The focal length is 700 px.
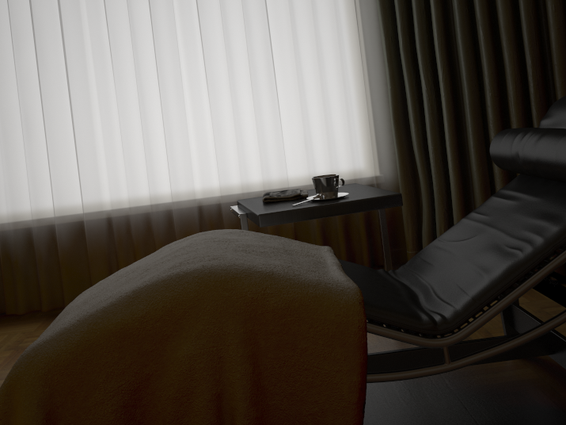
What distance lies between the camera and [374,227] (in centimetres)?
348

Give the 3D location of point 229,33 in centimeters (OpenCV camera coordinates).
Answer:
(-26, -86, 329)

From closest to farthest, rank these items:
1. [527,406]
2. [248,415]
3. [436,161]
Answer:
[248,415] → [527,406] → [436,161]

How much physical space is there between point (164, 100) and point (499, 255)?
2.01 m

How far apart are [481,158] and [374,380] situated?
1634 millimetres

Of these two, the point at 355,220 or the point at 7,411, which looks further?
the point at 355,220

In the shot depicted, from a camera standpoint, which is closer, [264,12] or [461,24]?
[461,24]

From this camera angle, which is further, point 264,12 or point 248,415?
point 264,12

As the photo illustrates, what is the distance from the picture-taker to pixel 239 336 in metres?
1.57

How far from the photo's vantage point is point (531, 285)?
5.32ft

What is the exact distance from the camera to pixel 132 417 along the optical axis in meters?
1.60

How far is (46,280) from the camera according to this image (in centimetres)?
339

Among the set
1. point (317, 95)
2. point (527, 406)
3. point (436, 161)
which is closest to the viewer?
point (527, 406)

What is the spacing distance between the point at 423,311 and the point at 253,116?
1867 millimetres

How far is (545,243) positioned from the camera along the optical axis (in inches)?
64.4

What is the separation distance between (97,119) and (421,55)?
1563 mm

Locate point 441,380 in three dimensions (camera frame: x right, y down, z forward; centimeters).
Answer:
(46, 49, 213)

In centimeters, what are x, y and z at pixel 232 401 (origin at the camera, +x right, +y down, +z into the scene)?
(-11, 41, 157)

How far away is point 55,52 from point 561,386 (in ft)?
8.44

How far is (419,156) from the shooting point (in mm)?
3232

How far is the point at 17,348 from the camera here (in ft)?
9.78

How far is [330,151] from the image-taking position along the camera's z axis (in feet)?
11.1

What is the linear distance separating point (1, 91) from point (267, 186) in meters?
1.35
